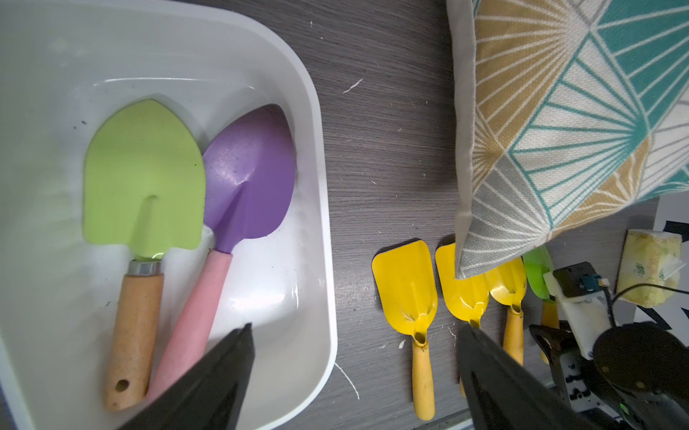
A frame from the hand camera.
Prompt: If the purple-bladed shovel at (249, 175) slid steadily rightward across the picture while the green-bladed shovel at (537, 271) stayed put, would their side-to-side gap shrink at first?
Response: Yes

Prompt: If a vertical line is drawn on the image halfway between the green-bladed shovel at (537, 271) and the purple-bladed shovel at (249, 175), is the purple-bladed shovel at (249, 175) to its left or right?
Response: Left

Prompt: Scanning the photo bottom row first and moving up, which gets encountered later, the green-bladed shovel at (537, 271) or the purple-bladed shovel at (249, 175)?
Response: The purple-bladed shovel

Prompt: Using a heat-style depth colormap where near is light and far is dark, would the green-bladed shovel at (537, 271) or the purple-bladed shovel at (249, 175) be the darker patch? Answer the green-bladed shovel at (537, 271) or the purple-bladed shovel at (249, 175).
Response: The green-bladed shovel

